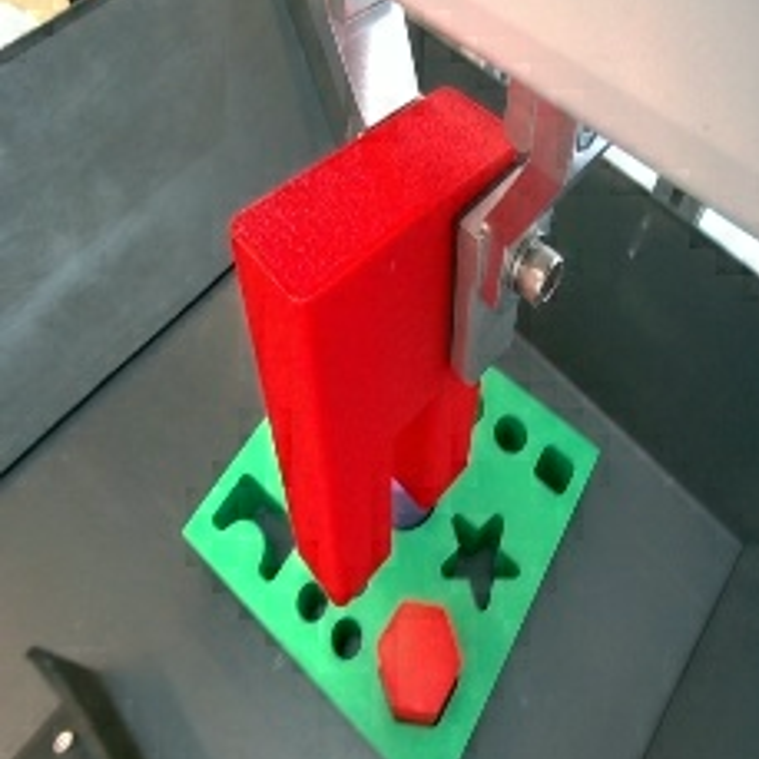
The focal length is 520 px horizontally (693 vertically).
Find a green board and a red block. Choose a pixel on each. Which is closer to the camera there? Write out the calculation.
Green board: at (528, 472), depth ≈ 40.2 cm
Red block: at (419, 661), depth ≈ 30.0 cm
Compare the depths: 30.0 < 40.2
Closer: red block
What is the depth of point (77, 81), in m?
0.46
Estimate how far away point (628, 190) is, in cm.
39.0
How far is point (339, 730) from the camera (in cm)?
37.8
